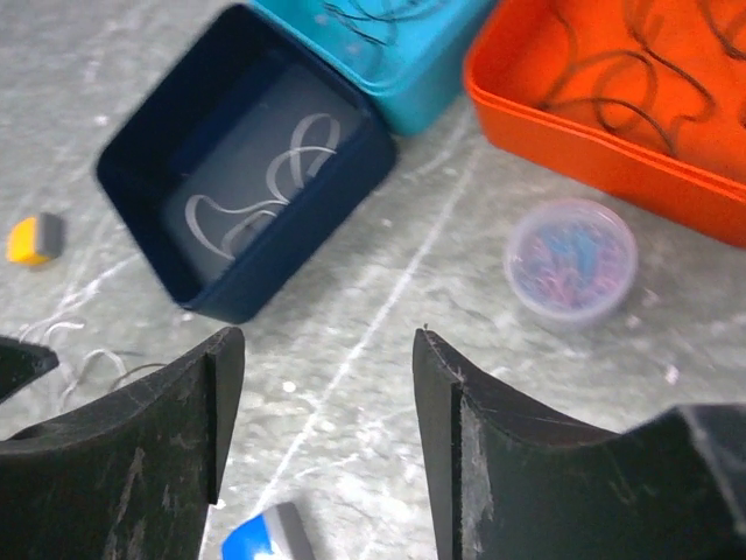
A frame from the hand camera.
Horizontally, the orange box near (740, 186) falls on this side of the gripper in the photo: right
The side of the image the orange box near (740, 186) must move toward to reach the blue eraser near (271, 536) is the left.
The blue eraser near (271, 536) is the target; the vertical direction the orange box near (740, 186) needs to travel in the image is down.
